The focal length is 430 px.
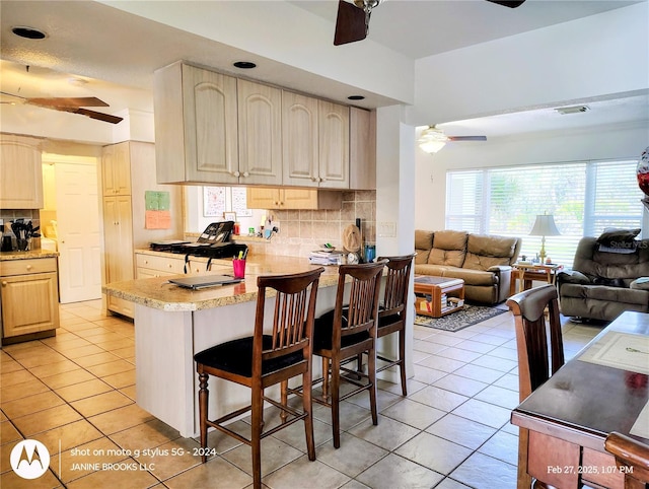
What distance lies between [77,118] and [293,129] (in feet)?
10.9

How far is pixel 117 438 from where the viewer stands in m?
2.50

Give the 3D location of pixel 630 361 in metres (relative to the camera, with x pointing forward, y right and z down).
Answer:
(1.51, 1.08, 0.41)

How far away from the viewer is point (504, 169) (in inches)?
273

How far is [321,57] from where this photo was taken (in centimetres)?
258

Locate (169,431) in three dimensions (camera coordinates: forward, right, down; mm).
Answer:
(2592, -935, 1132)

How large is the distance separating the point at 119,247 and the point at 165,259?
41.8 inches

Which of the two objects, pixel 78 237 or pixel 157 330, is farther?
pixel 78 237

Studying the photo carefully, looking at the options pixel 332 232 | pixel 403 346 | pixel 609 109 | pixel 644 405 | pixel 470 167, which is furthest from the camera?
pixel 470 167

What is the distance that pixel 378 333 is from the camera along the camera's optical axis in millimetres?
2834

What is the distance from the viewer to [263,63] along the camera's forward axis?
7.88 ft

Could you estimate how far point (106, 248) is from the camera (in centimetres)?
545

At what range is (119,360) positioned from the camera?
3.83 m

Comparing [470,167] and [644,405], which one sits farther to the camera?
[470,167]

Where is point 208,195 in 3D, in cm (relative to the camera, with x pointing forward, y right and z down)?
(564, -153, -65)

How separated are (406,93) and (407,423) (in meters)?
2.31

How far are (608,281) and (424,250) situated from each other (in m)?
2.72

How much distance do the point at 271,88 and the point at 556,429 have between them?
2440mm

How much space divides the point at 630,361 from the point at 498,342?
300 centimetres

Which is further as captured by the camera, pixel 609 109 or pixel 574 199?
pixel 574 199

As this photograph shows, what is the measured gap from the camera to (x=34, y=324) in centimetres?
443

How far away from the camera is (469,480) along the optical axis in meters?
2.12

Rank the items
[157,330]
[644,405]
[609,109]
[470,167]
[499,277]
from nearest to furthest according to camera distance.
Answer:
[644,405], [157,330], [609,109], [499,277], [470,167]
